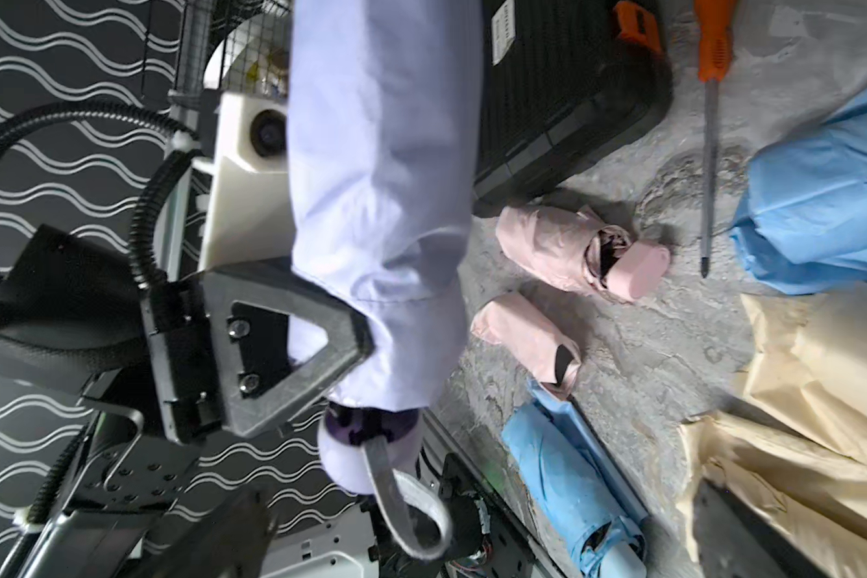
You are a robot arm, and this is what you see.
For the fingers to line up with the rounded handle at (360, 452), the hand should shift 5 centimeters to the left.
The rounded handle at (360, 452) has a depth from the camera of 16 centimeters.
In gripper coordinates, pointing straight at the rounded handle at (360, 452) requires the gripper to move down.
